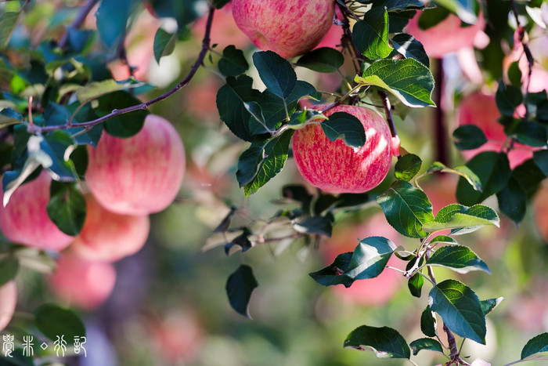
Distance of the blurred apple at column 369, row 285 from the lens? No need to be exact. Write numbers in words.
ninety centimetres
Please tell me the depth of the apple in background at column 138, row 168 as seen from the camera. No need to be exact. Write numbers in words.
sixty-four centimetres
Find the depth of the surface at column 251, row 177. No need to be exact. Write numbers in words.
forty-six centimetres
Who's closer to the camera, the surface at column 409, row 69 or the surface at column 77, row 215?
the surface at column 409, row 69
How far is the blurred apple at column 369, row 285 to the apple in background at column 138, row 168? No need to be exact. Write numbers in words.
thirty-six centimetres
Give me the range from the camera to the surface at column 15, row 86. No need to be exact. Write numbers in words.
sixty-three centimetres
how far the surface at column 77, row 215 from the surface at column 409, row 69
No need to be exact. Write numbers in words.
twenty-nine centimetres
